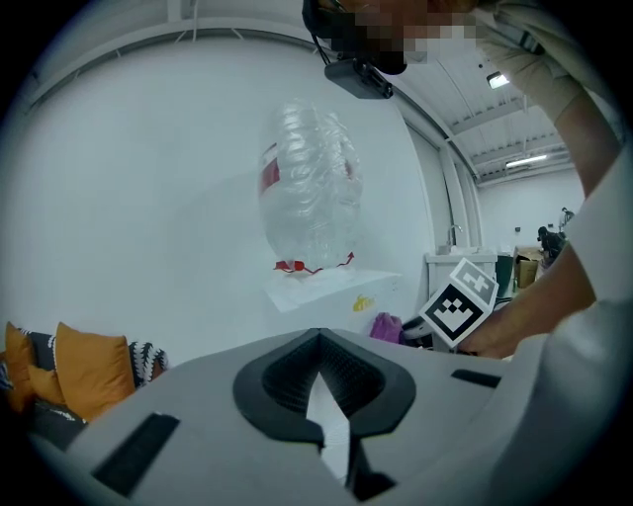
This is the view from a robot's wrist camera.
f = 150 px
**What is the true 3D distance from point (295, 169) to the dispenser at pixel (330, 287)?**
About 24.0cm.

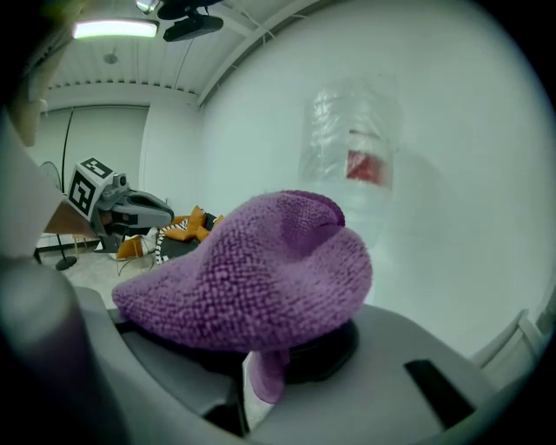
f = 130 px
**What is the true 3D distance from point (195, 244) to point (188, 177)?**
About 169.3cm.

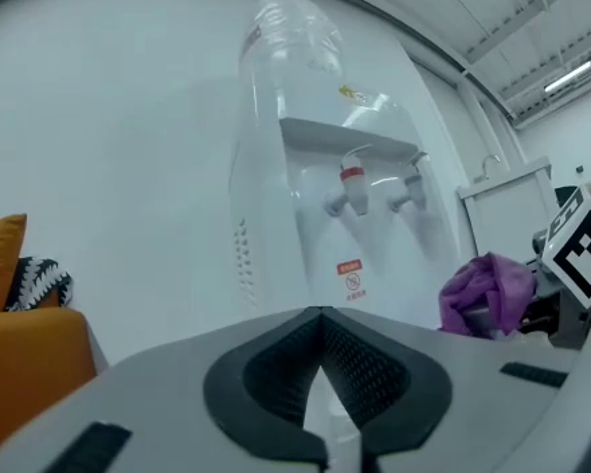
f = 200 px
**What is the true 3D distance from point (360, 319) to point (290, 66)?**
About 28.1cm.

